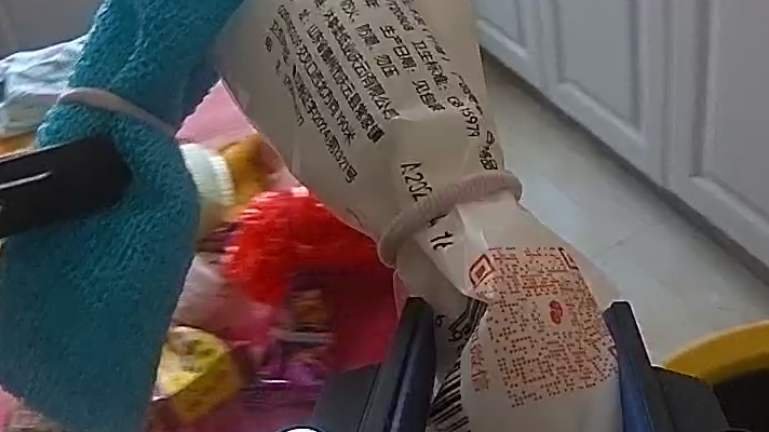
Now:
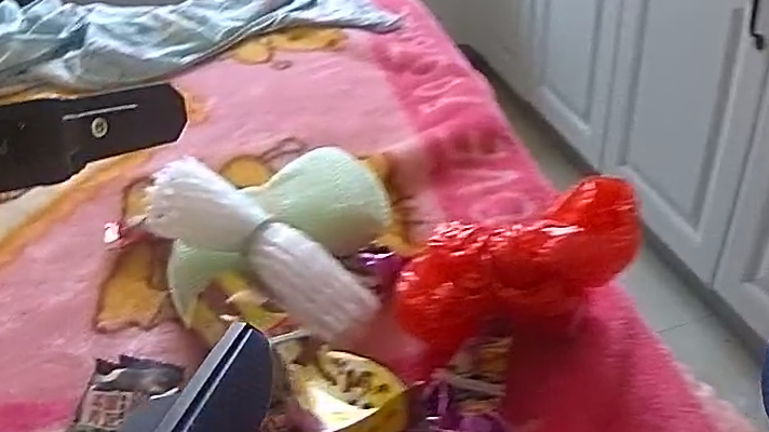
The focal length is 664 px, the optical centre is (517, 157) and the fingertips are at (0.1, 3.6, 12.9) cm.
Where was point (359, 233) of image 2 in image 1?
[205, 219]
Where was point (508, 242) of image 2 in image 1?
[299, 203]
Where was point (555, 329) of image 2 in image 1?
[375, 273]
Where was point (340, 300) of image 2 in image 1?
[186, 282]
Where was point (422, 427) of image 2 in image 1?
[258, 381]
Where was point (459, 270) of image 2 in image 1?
[264, 237]
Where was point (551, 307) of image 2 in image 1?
[350, 254]
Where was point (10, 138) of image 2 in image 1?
out of view
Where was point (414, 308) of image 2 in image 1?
[238, 277]
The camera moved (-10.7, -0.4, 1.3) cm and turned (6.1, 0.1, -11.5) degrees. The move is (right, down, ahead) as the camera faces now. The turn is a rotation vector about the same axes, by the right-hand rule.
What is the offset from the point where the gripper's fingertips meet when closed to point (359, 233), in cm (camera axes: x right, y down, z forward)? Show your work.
Match in image 1: (205, 219)
Lens distortion: too large to triangulate
Estimated depth ≈ 34.0 cm
Right of the camera ≈ -8.3 cm
Down from the camera ≈ 4.0 cm
Offset = (right, down, depth) - fingertips = (-8.3, 4.0, 34.0) - (0.1, 3.6, 12.9) = (-8.4, 0.4, 21.1) cm
Would closing now pinch that exact spot? no
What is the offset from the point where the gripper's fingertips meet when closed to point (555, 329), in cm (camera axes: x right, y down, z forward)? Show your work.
Match in image 1: (375, 273)
Lens distortion: small
Without the rotation = (375, 273) rotated by (-6.1, -0.1, 11.5) degrees = (343, 315)
Disparity in x = 343 - 555 = -212 px
Pixels from centre = 343 - 517 = -174 px
Depth = (focal length · move right - pixels from centre · move ahead) / disparity = (664 · (-10.7) - (-174) · 1.3) / (-212) = (-7104.8 - (-226.2)) / (-212) = -6878.6 / (-212) = 32.4 cm
Right of the camera ≈ 1.9 cm
Down from the camera ≈ 8.6 cm
Offset = (right, down, depth) - fingertips = (1.9, 8.6, 32.4) - (0.1, 3.6, 12.9) = (1.8, 5.0, 19.5) cm
Would closing now pinch that exact spot? no
